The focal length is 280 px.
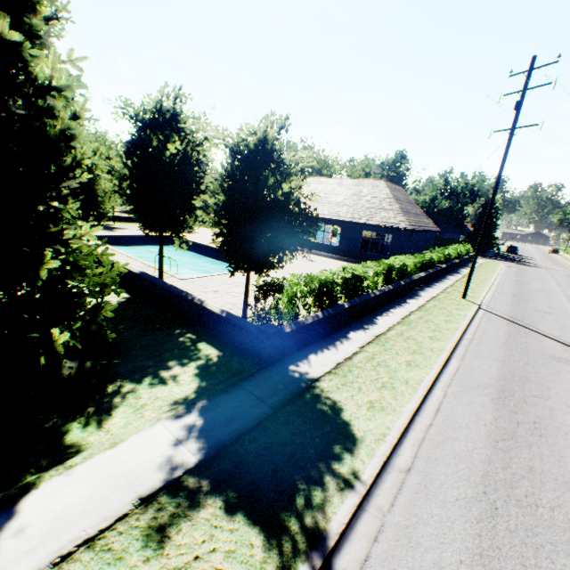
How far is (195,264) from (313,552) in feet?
83.2

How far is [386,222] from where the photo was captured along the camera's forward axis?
24906 millimetres

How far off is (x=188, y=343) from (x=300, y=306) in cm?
542

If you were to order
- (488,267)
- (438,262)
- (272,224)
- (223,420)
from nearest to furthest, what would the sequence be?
1. (223,420)
2. (272,224)
3. (438,262)
4. (488,267)

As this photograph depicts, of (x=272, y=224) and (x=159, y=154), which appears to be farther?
(x=159, y=154)

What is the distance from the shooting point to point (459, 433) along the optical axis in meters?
5.88

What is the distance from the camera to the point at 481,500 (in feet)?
14.7

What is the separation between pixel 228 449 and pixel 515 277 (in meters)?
33.1

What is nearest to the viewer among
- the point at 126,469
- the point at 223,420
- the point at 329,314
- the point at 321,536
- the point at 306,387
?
the point at 321,536

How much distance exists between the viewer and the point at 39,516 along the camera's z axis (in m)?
3.48

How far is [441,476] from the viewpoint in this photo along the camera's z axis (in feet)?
15.8

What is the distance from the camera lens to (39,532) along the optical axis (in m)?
3.32

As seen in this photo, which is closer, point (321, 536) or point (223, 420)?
point (321, 536)

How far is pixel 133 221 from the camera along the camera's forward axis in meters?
35.3

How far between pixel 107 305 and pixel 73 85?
3.76 metres

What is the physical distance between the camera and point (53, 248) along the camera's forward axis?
197 inches

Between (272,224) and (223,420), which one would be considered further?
(272,224)

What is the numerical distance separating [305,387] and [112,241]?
2462cm

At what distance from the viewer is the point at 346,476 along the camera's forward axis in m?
4.49

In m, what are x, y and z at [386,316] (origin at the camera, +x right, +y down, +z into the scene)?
(4.27, 1.33, 12.03)

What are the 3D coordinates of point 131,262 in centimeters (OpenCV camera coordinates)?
(-880, -130, 1633)

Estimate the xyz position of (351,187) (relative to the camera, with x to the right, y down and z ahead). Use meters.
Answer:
(7.08, -10.40, 30.41)

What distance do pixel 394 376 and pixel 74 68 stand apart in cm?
952
